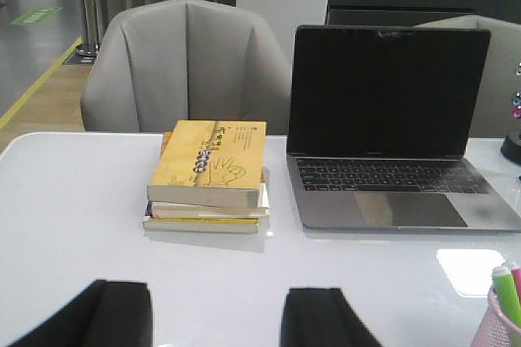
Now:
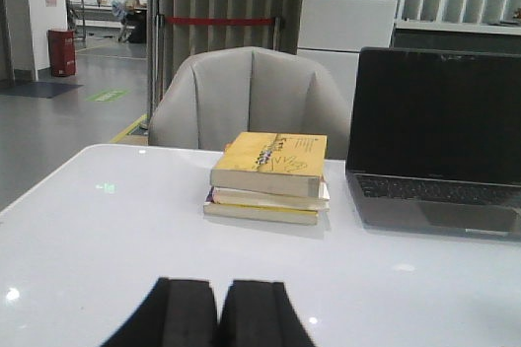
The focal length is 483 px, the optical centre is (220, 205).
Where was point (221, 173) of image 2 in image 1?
[158, 189]
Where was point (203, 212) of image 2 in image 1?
[144, 228]
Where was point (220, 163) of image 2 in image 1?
[157, 173]
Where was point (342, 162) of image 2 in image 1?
[283, 138]
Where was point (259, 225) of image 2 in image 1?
[200, 238]
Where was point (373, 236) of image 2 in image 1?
[312, 242]
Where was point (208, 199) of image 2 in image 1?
[147, 213]
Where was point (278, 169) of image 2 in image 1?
[216, 180]
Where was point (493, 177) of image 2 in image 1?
[429, 152]
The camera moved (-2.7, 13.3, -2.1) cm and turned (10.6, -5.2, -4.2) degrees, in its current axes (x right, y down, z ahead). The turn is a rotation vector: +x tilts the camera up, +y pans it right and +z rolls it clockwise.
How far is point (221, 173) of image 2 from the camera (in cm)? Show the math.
In image 1: (158, 189)
Lens distortion: small
Corrected for the turn = (158, 189) rotated by (-10.6, 5.2, 4.2) degrees = (200, 276)
Disparity in y = 276 - 173 = 103 px
Pixels from centre = 276 - 205 = 71 px
Depth = (focal length * move down - pixels from centre * move ahead) / disparity = (483 * 13.3 - 71 * (-2.1)) / 103 = (6423.9 - (-149.1)) / 103 = 6573 / 103 = 63.8 cm
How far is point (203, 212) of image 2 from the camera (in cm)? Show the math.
In image 1: (144, 228)
Lens distortion: small
Corrected for the turn = (144, 228) rotated by (-10.6, 5.2, 4.2) degrees = (182, 314)
Disparity in y = 314 - 212 = 102 px
Pixels from centre = 314 - 205 = 109 px
Depth = (focal length * move down - pixels from centre * move ahead) / disparity = (483 * 13.3 - 109 * (-2.1)) / 102 = (6423.9 - (-228.9)) / 102 = 6652.8 / 102 = 65.2 cm
